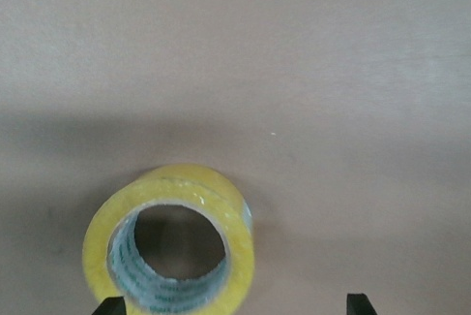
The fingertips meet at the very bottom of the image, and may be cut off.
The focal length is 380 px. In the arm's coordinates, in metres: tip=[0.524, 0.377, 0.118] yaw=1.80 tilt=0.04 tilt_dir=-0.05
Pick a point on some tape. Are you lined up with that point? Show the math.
Tape: at (165, 308)
Where the gripper would land: (244, 242)
Offset right in the picture ≈ -0.055 m
Offset up in the picture ≈ -0.050 m
Picture right, in the arm's axes = (cos(yaw), sin(yaw)) = (cos(1.80), sin(1.80)) = (-0.227, 0.974)
Picture up, in the arm's axes = (-sin(yaw), cos(yaw)) = (-0.974, -0.227)
Move = offset right × picture right + offset up × picture up = -0.055 × (-0.227, 0.974) + (-0.050) × (-0.974, -0.227) = (0.061, -0.042) m
Goal = tip + move = (0.524, 0.377) + (0.061, -0.042) = (0.585, 0.335) m
Length of the move = √(0.061² + (-0.042)²) = 0.074 m
Lined up (within 0.02 m)? 0.074 ≥ 0.02, so no
